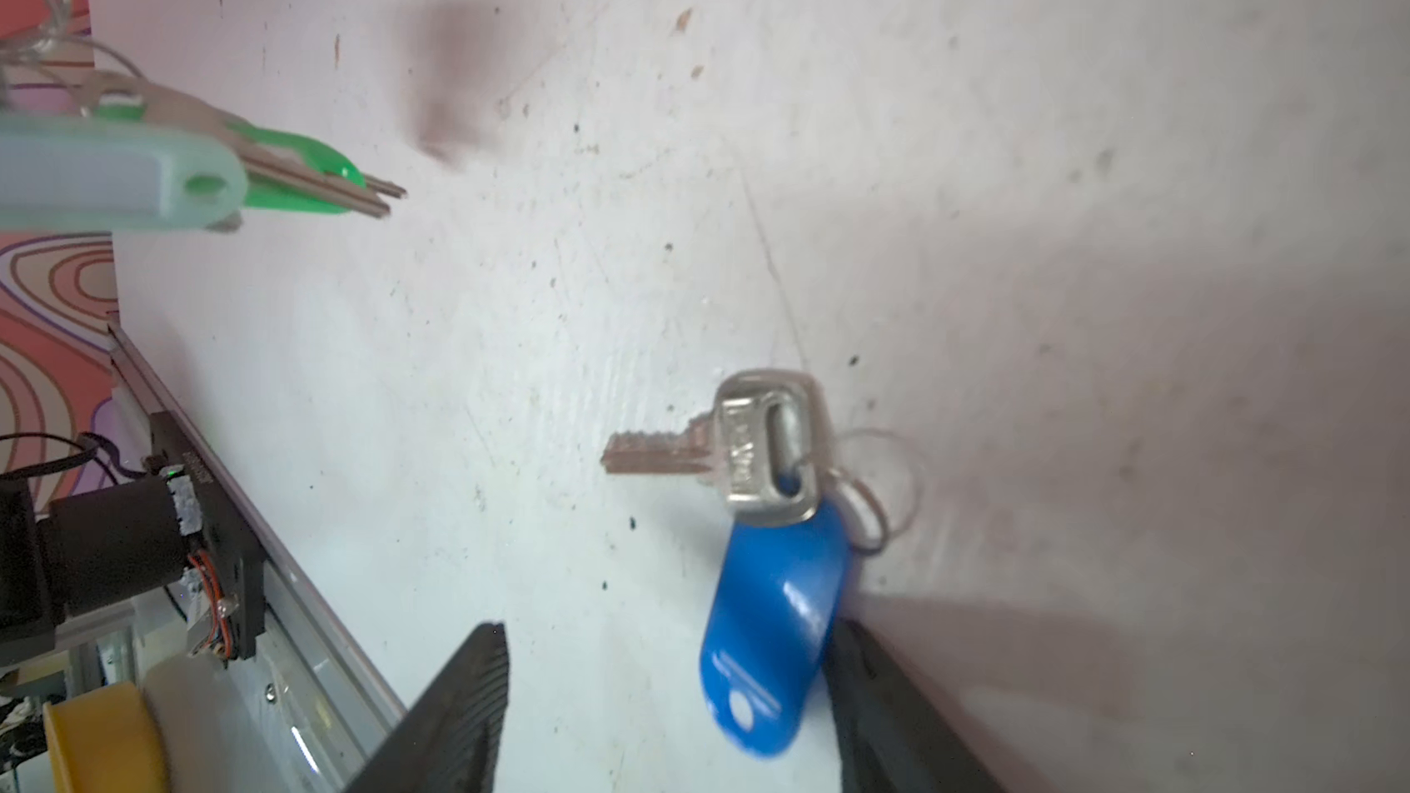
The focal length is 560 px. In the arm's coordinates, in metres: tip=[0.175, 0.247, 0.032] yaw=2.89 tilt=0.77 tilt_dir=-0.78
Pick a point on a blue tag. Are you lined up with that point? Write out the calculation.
Blue tag: at (784, 571)
Going straight down, the gripper lands at: (697, 618)
Offset right in the picture ≈ 0.016 m
Offset up in the picture ≈ 0.013 m
Picture right, in the arm's axes = (cos(yaw), sin(yaw)) = (cos(2.89), sin(2.89)) = (-0.969, 0.249)
Picture up, in the arm's axes = (-sin(yaw), cos(yaw)) = (-0.249, -0.969)
Move = offset right × picture right + offset up × picture up = 0.016 × (-0.969, 0.249) + 0.013 × (-0.249, -0.969) = (-0.019, -0.009) m
New position = tip + move = (0.175, 0.247) + (-0.019, -0.009) = (0.156, 0.238) m
Distance to move = √((-0.019)² + (-0.009)²) = 0.021 m
Lined up (within 0.02 m)? 0.021 ≥ 0.02, so no
